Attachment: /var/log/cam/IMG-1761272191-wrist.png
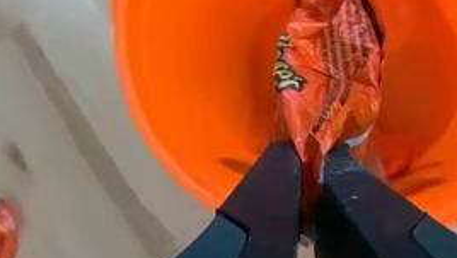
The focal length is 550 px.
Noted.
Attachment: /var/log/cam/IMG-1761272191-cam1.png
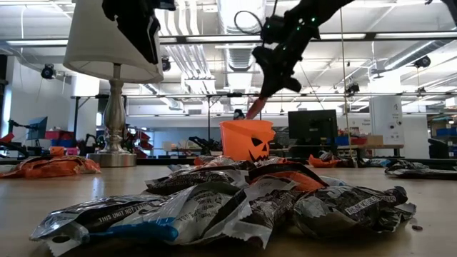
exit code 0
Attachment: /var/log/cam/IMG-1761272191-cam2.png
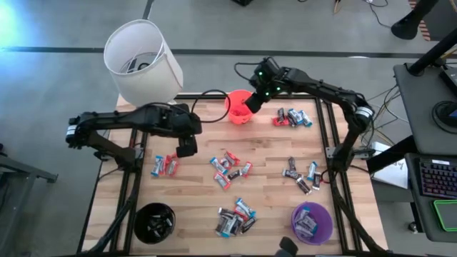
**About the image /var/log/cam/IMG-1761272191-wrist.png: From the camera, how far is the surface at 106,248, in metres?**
0.311 m

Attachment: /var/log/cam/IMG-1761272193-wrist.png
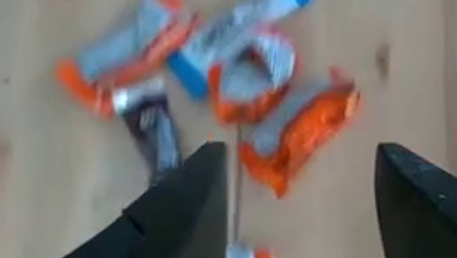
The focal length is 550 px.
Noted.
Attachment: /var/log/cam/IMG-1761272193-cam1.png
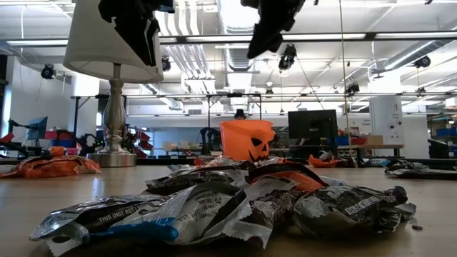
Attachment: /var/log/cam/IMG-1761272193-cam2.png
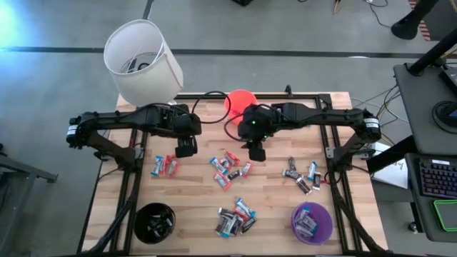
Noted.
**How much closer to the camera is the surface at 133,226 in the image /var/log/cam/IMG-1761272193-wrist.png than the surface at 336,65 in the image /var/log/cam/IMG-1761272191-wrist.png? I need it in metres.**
0.037 m

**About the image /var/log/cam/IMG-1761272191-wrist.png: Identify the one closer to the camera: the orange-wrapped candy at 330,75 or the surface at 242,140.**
the orange-wrapped candy at 330,75

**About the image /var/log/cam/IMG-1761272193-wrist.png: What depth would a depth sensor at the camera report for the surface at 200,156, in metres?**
0.101 m

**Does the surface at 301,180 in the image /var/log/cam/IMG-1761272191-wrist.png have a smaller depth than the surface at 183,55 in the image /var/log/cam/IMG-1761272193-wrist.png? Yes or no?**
yes

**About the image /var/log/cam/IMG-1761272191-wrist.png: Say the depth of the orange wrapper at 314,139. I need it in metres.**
0.101 m

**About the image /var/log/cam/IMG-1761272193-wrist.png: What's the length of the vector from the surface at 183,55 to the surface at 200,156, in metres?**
0.225 m

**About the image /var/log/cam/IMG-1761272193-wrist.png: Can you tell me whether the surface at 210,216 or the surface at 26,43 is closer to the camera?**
the surface at 210,216

